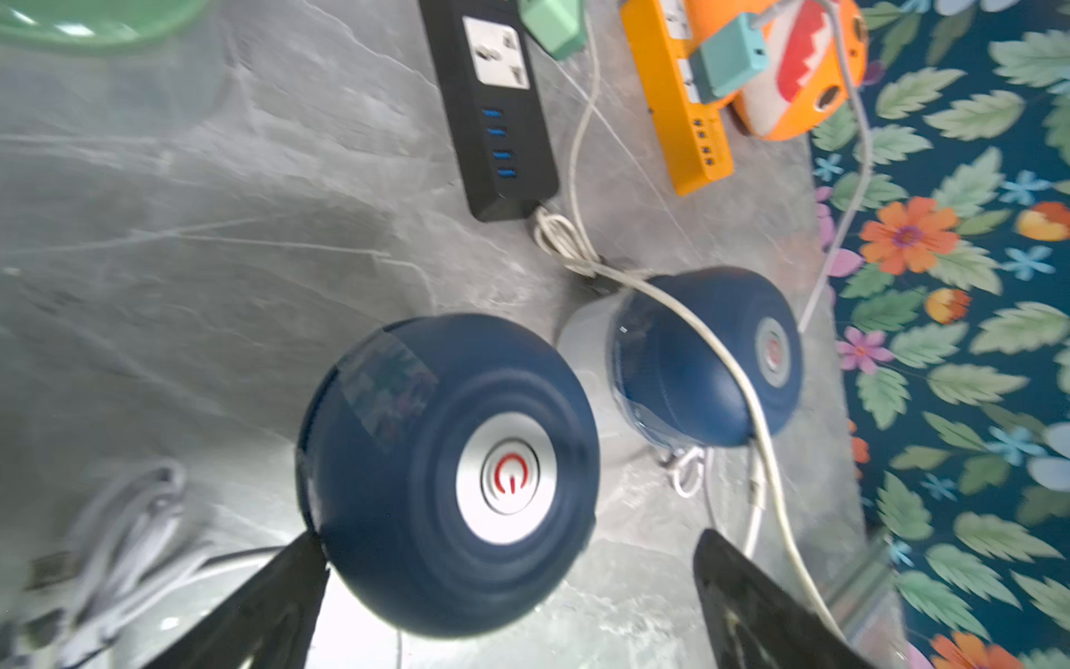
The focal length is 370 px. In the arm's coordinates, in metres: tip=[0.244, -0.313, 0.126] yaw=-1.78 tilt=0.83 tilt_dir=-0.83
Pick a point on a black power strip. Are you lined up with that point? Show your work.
Black power strip: at (477, 43)
Where the gripper would land if lowered vertically: (517, 548)
Error right in the image ≈ 0.021 m (as if seen from straight overhead; perspective puts the point's pixel left of the landing spot)
Error up in the image ≈ 0.215 m
Image right, in the arm's axes = (cos(yaw), sin(yaw)) = (cos(-1.78), sin(-1.78)) = (-0.208, -0.978)
Image up, in the arm's axes = (-sin(yaw), cos(yaw)) = (0.978, -0.208)
Move = error right · image right + error up · image up = 0.021 · (-0.208, -0.978) + 0.215 · (0.978, -0.208) = (0.206, -0.065) m
Goal = tip + move = (0.244, -0.313) + (0.206, -0.065) = (0.450, -0.378) m
Length of the move = √(0.206² + (-0.065)²) = 0.216 m
Lined up (within 0.02 m)? 0.216 ≥ 0.02, so no
